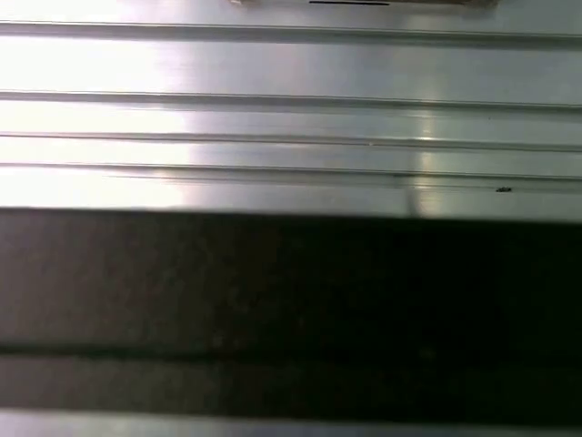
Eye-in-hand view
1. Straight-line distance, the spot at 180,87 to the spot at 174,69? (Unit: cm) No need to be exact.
1 centimeter
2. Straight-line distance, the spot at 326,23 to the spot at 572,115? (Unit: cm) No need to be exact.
15 centimeters
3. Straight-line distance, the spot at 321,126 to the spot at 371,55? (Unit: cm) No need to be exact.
5 centimeters
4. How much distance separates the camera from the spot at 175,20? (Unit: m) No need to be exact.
0.20 meters
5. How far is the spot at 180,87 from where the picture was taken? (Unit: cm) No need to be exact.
20 centimeters
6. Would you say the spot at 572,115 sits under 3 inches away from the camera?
no
